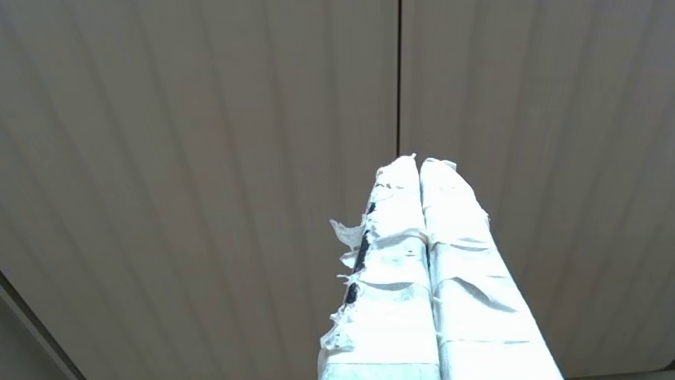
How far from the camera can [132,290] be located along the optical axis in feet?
1.997

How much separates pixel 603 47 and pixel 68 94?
1.390 ft

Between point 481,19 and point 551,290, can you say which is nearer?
point 481,19

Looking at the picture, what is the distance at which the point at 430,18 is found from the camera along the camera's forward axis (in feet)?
1.296

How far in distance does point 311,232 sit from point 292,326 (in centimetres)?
17.4

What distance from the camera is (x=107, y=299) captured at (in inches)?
24.44

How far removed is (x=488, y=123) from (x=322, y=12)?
172mm

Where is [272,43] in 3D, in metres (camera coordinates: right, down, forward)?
(-0.048, -0.109, 0.408)

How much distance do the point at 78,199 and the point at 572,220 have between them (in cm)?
49.0

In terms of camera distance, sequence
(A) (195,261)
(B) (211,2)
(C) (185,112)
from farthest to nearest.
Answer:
(A) (195,261)
(C) (185,112)
(B) (211,2)

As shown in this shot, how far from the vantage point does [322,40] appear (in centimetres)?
40.6

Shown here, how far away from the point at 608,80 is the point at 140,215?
1.449ft

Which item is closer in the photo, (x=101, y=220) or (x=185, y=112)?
(x=185, y=112)

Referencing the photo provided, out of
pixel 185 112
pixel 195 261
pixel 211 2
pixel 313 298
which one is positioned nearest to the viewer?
pixel 211 2

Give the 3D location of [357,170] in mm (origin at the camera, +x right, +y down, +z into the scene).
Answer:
(19, -17, 493)

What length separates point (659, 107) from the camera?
0.451 metres

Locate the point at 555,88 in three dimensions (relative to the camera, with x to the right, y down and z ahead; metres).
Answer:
(0.182, -0.085, 0.437)

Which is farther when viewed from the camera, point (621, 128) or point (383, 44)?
point (621, 128)

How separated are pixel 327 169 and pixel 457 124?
0.405ft

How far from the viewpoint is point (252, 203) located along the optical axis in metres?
0.519

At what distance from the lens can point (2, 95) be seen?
0.441 metres

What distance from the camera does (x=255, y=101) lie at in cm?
44.2

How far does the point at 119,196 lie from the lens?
51.1 centimetres
